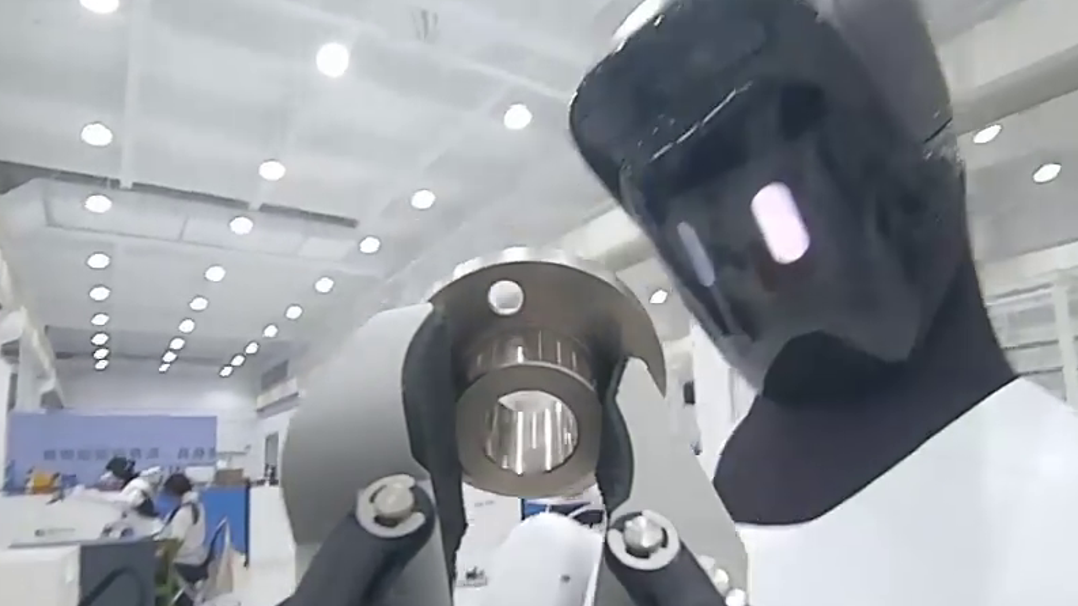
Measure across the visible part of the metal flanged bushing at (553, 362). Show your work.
Actual size: about 5.0 cm
Edge pixels: (534, 253), (576, 491)
Size in the image = sqrt((576 - 534)^2 + (491 - 253)^2) = 242 px
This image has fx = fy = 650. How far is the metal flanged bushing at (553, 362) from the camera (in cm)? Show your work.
Depth = focal length * actual size / size in the image = 650 * 5.0 / 242 = 13.4 cm
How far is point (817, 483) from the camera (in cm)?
30.9
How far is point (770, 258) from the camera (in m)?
0.312
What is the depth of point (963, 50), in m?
4.212
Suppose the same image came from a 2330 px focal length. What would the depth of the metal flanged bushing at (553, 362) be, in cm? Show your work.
Depth = focal length * actual size / size in the image = 2330 * 5.0 / 242 = 48.1 cm
